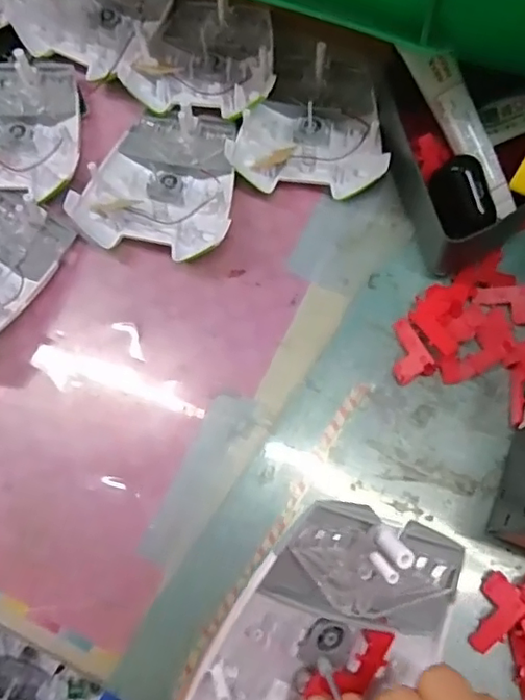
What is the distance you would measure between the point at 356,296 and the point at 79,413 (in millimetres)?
182

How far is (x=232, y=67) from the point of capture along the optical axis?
42.1 centimetres

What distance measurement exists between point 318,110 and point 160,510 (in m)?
0.276

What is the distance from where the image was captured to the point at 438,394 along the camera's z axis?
351mm

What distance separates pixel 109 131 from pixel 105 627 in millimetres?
319

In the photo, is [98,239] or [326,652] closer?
[326,652]

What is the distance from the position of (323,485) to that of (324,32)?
0.309 metres

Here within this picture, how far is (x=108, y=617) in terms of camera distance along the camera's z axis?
0.329 meters

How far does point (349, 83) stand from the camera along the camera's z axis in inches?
15.97

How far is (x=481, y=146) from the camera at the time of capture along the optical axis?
1.139 feet

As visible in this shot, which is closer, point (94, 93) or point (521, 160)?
point (521, 160)

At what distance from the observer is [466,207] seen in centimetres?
33.4

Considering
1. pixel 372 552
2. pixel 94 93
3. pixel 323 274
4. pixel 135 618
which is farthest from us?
pixel 94 93

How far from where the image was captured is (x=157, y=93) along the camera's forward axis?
0.409 meters

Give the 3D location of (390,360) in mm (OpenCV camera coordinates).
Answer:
(77, 7, 359)

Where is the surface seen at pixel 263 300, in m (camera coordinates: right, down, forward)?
(0.001, -0.031, 0.377)

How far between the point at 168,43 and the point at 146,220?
144 mm

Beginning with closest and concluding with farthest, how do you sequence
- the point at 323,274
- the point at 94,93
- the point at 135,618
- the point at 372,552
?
the point at 372,552, the point at 135,618, the point at 323,274, the point at 94,93

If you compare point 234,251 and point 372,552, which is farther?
point 234,251

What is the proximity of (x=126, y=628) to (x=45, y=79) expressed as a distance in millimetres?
360

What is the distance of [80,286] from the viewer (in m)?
0.394

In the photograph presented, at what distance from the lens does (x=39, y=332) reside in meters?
0.392

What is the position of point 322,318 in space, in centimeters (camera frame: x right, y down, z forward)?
(3.7, -1.9, 37.0)
